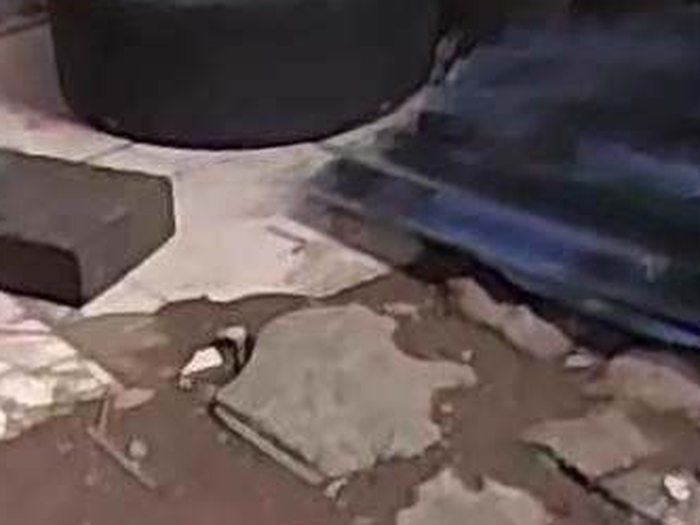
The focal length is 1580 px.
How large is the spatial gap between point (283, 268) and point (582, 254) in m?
0.272

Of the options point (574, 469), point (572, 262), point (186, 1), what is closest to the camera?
point (574, 469)

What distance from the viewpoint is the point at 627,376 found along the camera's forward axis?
122.0 centimetres

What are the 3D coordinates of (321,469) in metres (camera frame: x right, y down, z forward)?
(-0.021, 0.152, 1.167)

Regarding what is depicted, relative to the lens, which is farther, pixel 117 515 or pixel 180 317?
pixel 180 317

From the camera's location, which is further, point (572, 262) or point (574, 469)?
point (572, 262)

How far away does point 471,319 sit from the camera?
1319 mm

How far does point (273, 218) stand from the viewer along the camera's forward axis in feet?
4.992

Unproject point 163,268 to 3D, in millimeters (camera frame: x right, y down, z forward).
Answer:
(-170, 6, 1435)

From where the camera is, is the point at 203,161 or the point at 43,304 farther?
the point at 203,161

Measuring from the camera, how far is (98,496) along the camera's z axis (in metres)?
1.171

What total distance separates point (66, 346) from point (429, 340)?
0.311 meters

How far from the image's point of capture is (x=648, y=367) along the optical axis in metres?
1.219

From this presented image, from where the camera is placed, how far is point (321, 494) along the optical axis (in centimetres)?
115.2

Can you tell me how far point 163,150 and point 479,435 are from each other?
0.572 m

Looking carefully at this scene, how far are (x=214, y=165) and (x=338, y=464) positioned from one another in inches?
20.92

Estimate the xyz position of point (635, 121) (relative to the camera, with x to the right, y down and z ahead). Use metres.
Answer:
(0.251, -0.125, 1.435)

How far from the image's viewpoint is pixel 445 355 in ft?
4.174

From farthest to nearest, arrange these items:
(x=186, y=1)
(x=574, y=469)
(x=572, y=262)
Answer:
(x=186, y=1) → (x=572, y=262) → (x=574, y=469)

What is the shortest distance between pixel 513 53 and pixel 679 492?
645 millimetres

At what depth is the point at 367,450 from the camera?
3.880 ft

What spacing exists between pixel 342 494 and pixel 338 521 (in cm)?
2.8

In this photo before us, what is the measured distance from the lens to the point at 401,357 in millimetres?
1278
